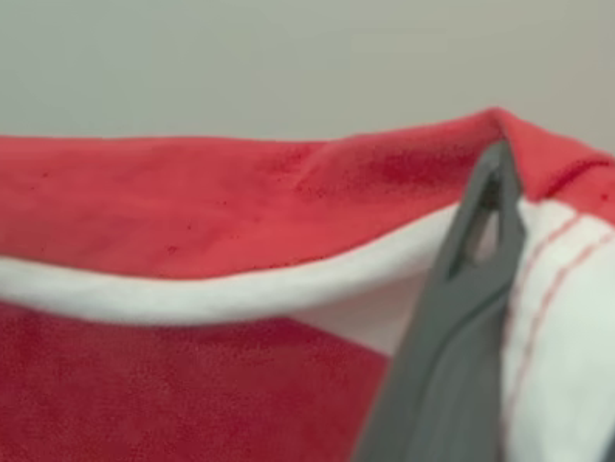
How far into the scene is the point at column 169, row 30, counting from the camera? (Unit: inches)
22.1 in.

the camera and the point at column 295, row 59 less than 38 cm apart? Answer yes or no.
No.

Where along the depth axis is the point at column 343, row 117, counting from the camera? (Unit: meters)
0.495 m.

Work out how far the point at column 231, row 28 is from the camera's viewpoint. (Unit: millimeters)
530 mm.

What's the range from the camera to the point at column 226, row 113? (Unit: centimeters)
55.2 cm.

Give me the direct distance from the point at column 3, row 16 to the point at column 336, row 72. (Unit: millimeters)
305 mm.

